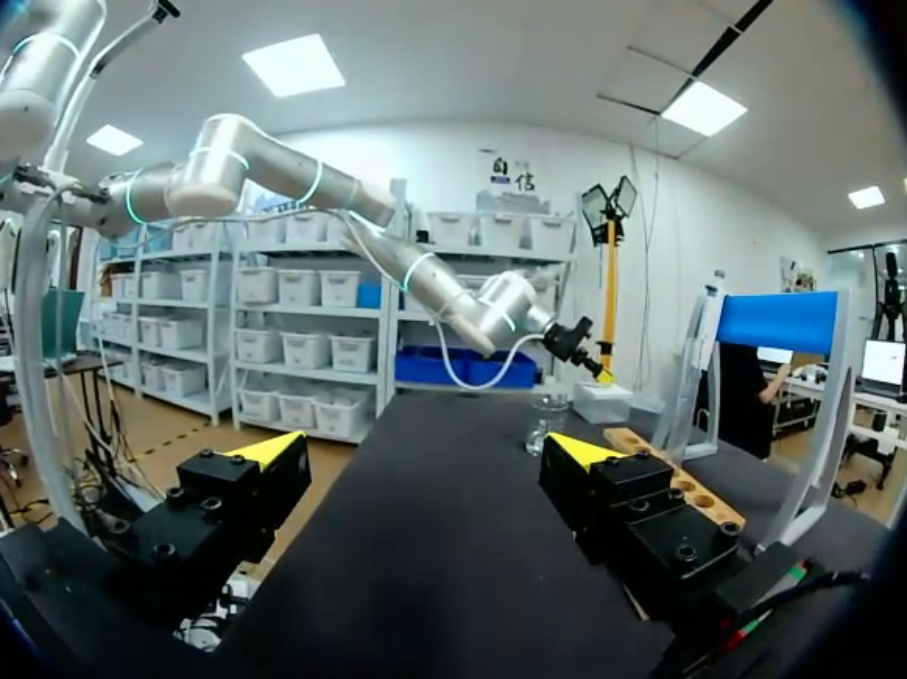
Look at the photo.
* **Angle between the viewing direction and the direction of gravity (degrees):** 85
